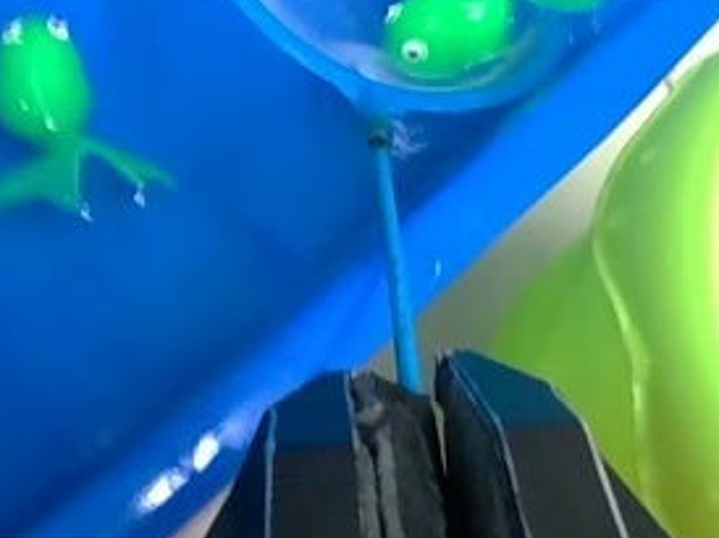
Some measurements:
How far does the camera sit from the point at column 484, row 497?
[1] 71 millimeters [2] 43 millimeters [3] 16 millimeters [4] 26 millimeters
1
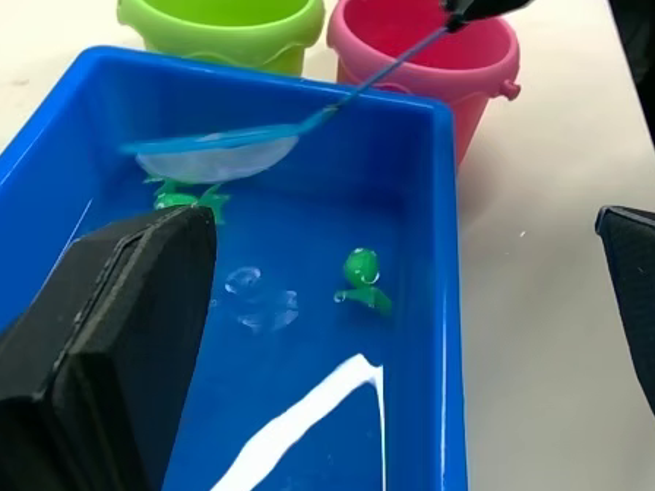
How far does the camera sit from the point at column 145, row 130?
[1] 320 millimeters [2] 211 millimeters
1
